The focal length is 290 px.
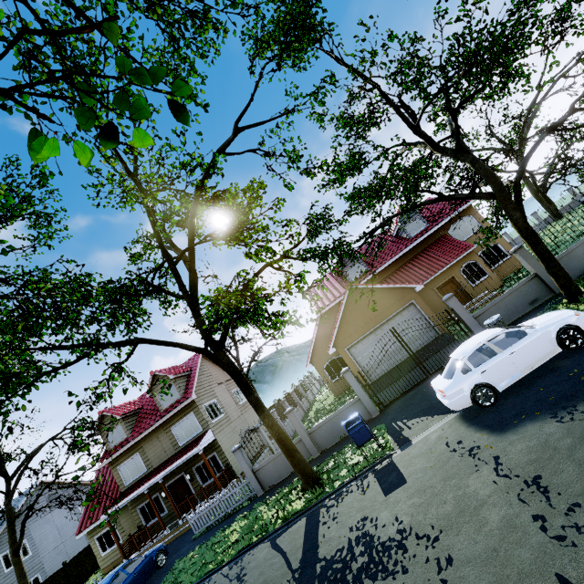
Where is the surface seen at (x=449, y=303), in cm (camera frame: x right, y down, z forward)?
(722, 52, 1340)

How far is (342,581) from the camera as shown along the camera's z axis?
5.84 metres

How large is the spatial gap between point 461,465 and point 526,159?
452 inches

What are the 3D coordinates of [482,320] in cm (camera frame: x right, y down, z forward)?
(856, 129, 1314)

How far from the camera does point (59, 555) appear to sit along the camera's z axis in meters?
27.0

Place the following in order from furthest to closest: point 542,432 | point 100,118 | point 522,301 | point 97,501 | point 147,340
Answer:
point 97,501 > point 522,301 > point 147,340 > point 100,118 > point 542,432

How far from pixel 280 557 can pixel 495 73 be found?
16358mm

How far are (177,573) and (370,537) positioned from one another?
10.5 metres

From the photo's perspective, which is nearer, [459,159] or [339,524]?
[339,524]

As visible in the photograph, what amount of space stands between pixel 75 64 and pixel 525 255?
57.1ft

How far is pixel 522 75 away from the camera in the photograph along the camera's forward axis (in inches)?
373

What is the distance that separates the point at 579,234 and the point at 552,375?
1702cm

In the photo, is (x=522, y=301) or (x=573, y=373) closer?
(x=573, y=373)

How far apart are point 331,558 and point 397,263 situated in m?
20.9

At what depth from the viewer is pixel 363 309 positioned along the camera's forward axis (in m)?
18.3

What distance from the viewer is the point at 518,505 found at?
482 centimetres

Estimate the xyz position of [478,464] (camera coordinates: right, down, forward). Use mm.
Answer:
(4044, 3728, 6328)

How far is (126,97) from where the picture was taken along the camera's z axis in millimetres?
1508

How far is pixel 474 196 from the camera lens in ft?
39.2

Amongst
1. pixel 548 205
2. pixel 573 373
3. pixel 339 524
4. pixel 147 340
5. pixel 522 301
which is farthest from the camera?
pixel 548 205

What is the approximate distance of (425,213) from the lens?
25969mm

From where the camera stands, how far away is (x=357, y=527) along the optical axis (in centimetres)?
710

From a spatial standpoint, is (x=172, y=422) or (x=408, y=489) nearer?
(x=408, y=489)
